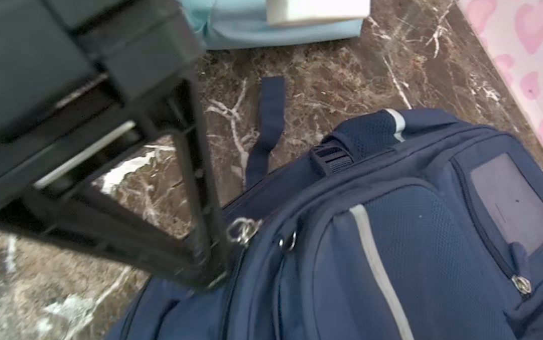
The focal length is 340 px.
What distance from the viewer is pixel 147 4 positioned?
6.6 centimetres

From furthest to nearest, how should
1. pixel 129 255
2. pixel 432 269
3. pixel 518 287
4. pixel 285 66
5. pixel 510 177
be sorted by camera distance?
1. pixel 285 66
2. pixel 510 177
3. pixel 518 287
4. pixel 432 269
5. pixel 129 255

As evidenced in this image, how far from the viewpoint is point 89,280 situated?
23.6 centimetres

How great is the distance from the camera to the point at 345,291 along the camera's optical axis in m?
0.152

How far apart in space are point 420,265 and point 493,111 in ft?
1.230

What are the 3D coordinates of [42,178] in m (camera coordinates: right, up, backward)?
(-0.057, -0.002, -0.086)

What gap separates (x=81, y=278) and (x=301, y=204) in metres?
0.167

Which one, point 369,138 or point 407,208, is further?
point 369,138

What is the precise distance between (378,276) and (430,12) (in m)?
0.497

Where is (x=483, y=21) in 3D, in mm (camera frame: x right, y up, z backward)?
(358, 234, -563)

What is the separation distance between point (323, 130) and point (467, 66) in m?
0.286

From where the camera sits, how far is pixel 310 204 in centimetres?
17.3

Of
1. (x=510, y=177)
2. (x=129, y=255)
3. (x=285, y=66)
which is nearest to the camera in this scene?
(x=129, y=255)

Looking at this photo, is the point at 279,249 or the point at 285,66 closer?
the point at 279,249

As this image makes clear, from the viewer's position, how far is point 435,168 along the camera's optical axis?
0.788 feet

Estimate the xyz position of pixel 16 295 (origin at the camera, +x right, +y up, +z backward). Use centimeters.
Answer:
(-16.3, -7.5, -22.1)

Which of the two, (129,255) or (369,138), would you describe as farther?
(369,138)

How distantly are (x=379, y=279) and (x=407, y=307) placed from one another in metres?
0.022

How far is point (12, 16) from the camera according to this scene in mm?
58

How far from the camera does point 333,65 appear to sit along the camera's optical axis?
1.331ft

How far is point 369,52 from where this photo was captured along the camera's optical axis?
436mm

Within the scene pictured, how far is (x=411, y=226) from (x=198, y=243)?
0.398 ft

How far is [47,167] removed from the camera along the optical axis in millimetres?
85
